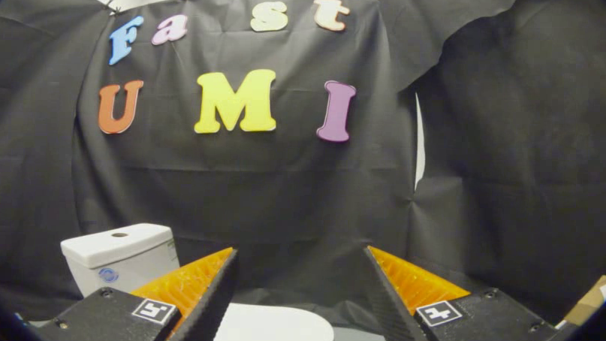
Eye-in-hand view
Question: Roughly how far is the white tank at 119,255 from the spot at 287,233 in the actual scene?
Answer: 814 millimeters.

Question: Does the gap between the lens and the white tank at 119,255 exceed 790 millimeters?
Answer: Nope.

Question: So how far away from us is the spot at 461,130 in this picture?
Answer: 613 millimeters.

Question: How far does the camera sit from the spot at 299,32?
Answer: 1023 millimeters.

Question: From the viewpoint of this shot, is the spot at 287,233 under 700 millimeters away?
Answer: Nope.

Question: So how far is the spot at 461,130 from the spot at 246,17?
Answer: 1180 millimeters.

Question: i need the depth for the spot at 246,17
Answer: 1005 millimeters.

